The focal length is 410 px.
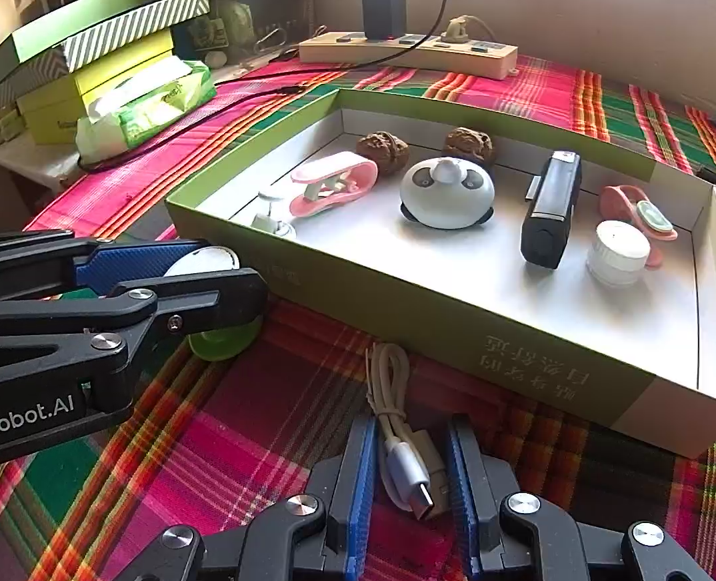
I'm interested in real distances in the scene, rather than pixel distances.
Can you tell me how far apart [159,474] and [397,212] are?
0.160 meters

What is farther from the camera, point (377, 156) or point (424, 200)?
point (377, 156)

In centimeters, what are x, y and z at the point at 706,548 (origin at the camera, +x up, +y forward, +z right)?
(-8.3, 7.7, 11.2)

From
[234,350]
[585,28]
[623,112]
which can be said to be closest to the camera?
[234,350]

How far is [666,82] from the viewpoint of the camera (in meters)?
0.367

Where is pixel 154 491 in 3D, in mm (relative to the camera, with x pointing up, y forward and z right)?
(-68, 119, -74)

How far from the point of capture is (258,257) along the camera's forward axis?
15.8cm

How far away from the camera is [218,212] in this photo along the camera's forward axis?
0.673 feet

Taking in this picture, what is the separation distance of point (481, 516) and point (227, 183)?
0.193 m

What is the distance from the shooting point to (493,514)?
0.069m

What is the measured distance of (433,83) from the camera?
13.62 inches

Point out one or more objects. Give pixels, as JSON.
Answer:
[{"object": "coiled white usb cable", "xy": [403, 456]}]

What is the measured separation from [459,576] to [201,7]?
0.604 m

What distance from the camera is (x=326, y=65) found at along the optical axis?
43.8cm

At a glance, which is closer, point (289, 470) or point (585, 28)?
point (289, 470)

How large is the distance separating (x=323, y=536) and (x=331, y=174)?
0.531 feet

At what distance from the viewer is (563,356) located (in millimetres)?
105

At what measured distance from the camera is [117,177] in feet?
0.976
